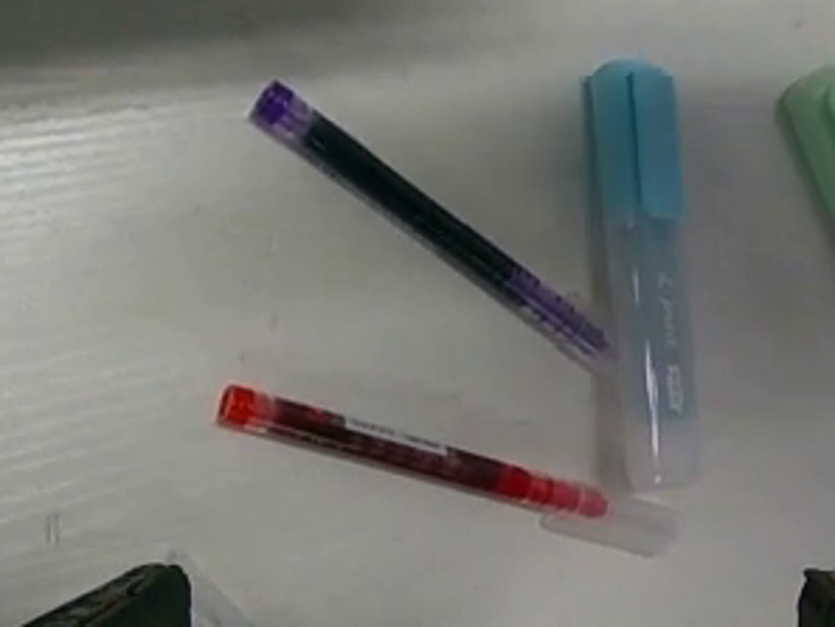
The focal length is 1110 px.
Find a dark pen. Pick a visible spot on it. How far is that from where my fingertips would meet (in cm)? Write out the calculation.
Where the fingertips would meet: pixel (487, 593), depth ≈ 14.9 cm
Dark pen: pixel (431, 226), depth ≈ 27.9 cm
Ahead = object depth − fingertip depth = 27.9 − 14.9 = 13.0 cm
Right of the fingertips ≈ -1.9 cm
Down from the fingertips ≈ -7.8 cm
Total distance = √(ahead² + right² + down²) = √(13.0² + (-1.9)² + (-7.8)²) = 15.3 cm
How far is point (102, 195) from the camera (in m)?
0.241
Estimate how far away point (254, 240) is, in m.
0.260
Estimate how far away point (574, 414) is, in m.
0.315
